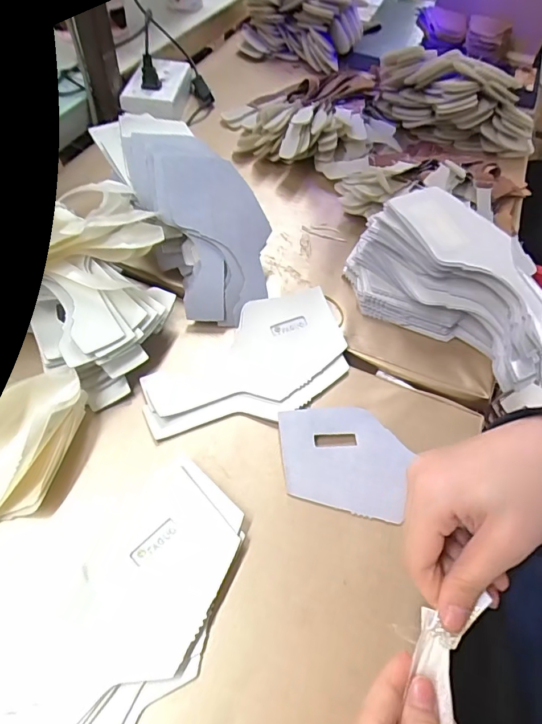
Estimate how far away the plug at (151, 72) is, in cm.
59.4
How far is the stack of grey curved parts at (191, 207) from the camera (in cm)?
45.4
